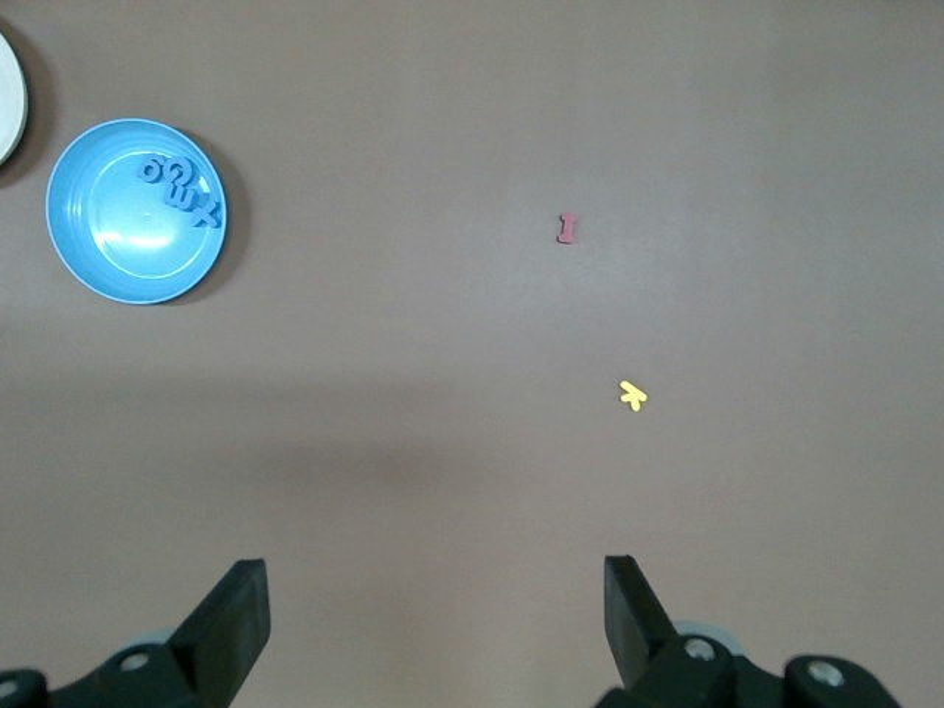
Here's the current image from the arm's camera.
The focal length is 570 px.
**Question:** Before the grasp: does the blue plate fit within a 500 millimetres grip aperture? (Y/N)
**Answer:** Y

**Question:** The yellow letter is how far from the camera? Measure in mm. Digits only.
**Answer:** 651

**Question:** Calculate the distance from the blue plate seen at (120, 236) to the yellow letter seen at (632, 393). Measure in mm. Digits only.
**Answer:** 607

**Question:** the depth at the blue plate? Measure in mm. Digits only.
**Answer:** 641

